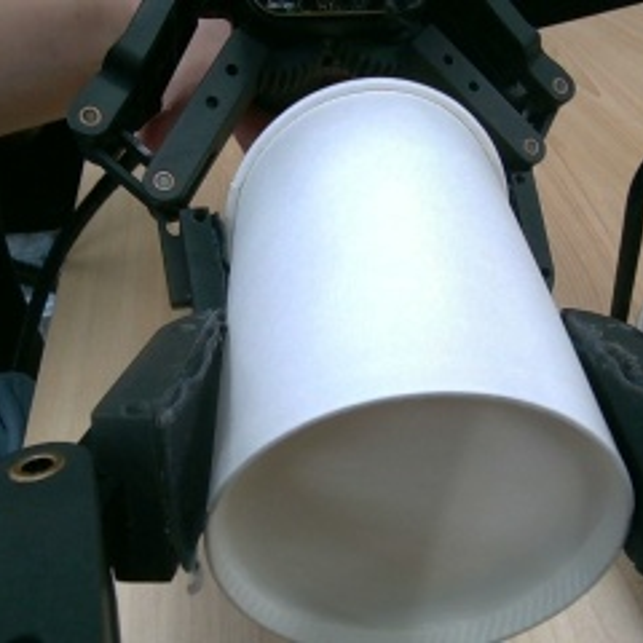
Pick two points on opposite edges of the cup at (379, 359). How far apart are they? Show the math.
Real span: about 4.6 cm
Edge pixels: (226, 359), (574, 359)
Apparent span = 574 - 226 = 348 px
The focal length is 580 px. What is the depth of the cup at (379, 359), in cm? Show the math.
Depth = focal length * real span / apparent span = 580 * 4.6 / 348 = 7.7 cm
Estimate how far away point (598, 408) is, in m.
0.073
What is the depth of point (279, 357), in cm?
7.2
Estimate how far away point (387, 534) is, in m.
0.078
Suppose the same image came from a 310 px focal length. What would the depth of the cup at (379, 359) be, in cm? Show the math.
Depth = focal length * real span / apparent span = 310 * 4.6 / 348 = 4.1 cm
